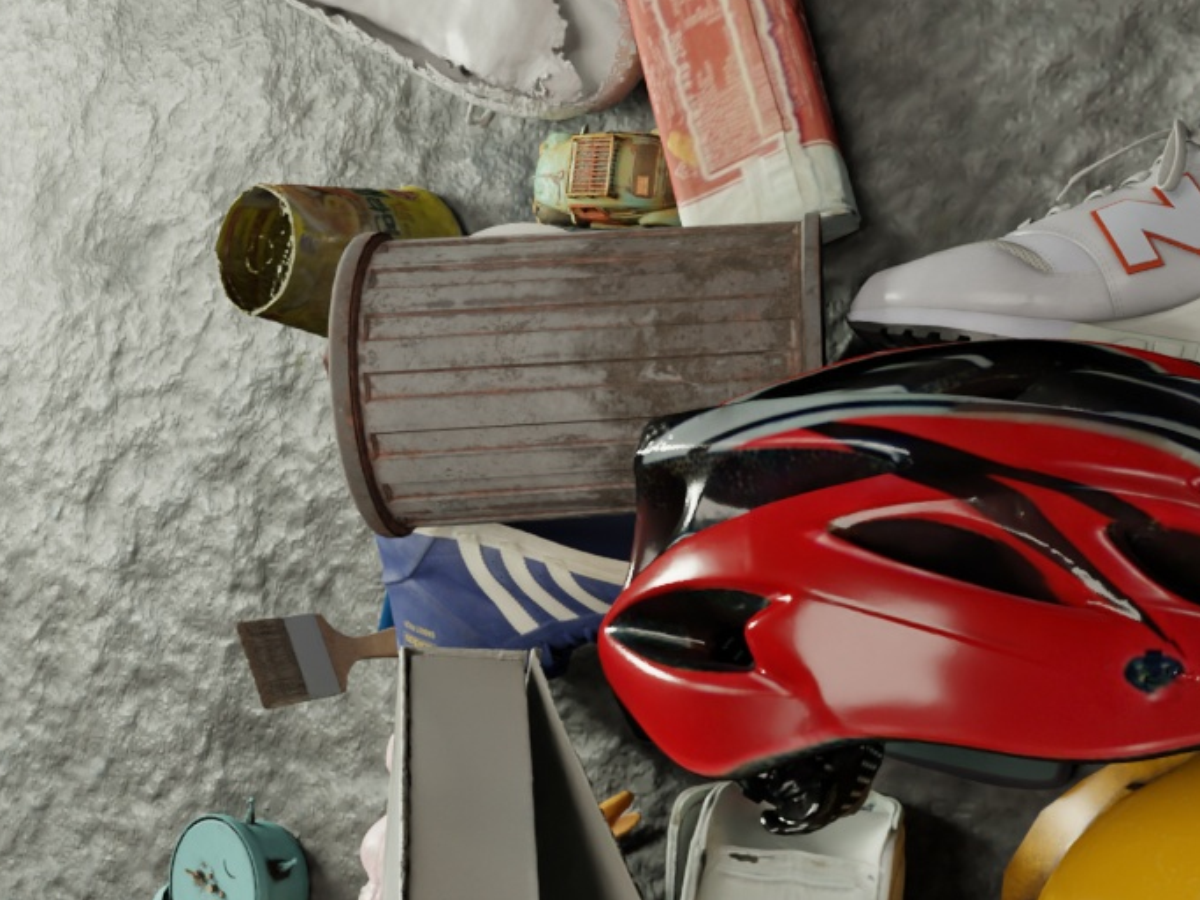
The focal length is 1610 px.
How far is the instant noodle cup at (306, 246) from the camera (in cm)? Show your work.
Edge pixels: (220, 226), (463, 234)
True size ≈ 13.2 cm
Size in pixels = √((463 − 220)² + (234 − 226)²) = 243 px
Depth = focal length × true size / size in pixels = 1610 × 13.2 / 243 = 87.5 cm
